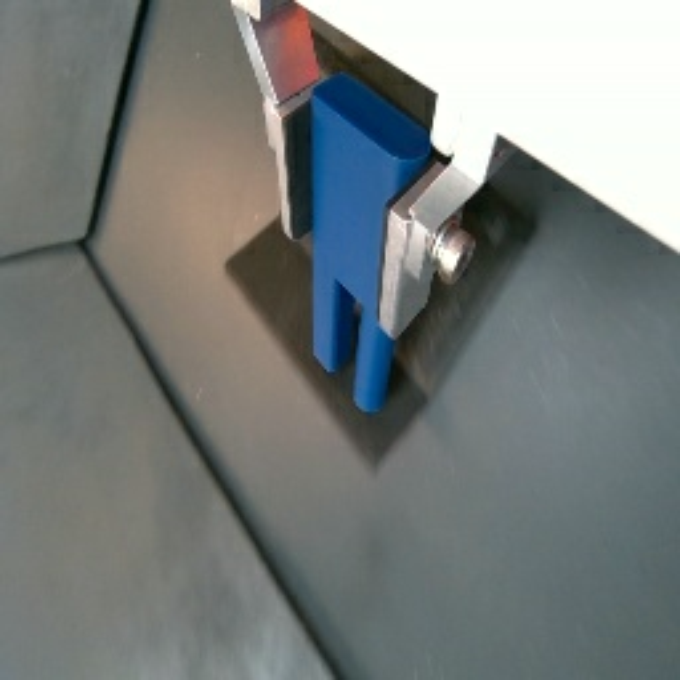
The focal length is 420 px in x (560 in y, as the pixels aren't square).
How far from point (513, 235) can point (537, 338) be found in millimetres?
37

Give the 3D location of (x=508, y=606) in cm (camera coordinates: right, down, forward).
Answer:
(8.8, 10.0, 20.5)

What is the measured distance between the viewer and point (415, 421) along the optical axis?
0.728 ft

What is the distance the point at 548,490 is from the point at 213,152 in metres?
0.250

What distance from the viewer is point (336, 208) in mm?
137

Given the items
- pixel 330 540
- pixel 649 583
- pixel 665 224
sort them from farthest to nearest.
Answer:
pixel 330 540, pixel 649 583, pixel 665 224

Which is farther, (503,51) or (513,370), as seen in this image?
(513,370)

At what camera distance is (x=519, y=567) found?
0.657ft

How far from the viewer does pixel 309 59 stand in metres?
0.125

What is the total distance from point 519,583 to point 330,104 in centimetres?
18.6

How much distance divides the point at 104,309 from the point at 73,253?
0.060 m

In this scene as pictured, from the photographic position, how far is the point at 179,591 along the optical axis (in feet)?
0.906

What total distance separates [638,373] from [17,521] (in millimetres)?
384

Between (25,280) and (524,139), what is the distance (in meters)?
0.425

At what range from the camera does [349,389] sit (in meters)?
0.209

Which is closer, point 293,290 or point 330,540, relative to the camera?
point 293,290

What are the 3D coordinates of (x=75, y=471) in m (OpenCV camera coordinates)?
(-0.191, 0.073, 0.306)

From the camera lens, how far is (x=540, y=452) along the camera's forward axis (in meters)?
0.190

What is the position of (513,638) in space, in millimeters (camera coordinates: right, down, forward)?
(91, 112, 205)

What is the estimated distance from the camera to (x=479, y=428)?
0.204 m

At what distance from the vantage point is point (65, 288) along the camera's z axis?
14.19 inches

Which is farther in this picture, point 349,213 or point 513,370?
point 513,370

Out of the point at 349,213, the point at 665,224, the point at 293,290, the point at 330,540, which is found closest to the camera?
the point at 665,224
